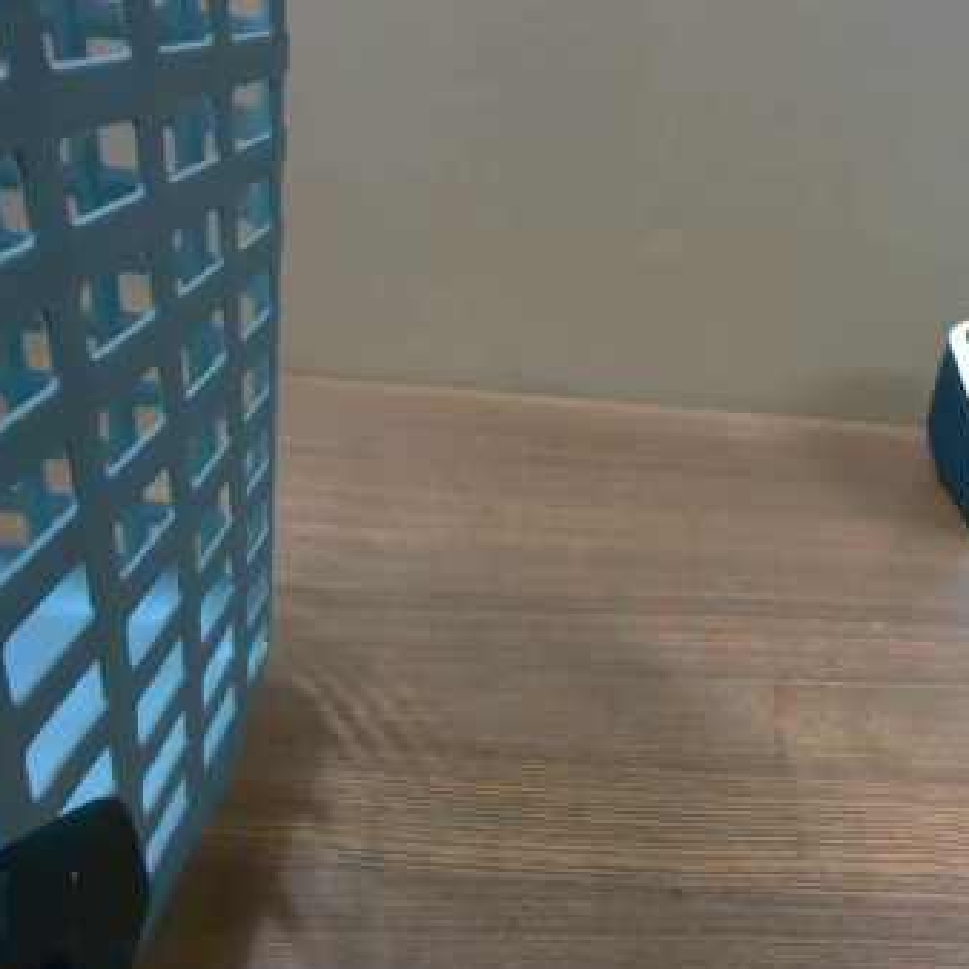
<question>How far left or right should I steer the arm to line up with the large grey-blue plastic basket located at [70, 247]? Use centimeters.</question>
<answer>Probably 8.4 cm to the left.</answer>
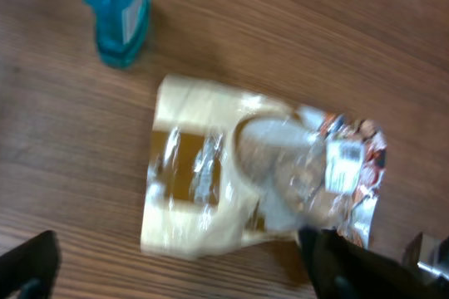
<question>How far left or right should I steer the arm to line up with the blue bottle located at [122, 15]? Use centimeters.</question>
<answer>Probably 3.9 cm to the left.</answer>
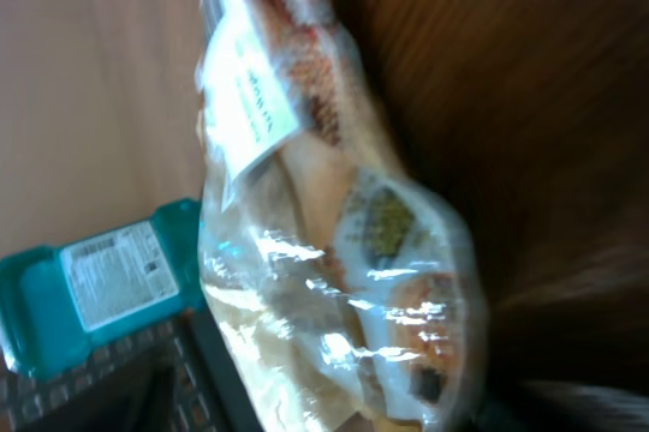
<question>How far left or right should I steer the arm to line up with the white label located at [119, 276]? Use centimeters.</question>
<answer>Probably 11.3 cm to the left.</answer>
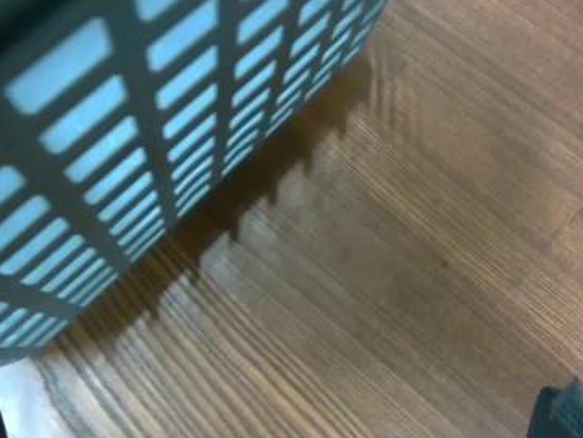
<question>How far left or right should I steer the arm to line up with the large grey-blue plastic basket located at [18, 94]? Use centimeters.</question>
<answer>Probably 5.3 cm to the left.</answer>
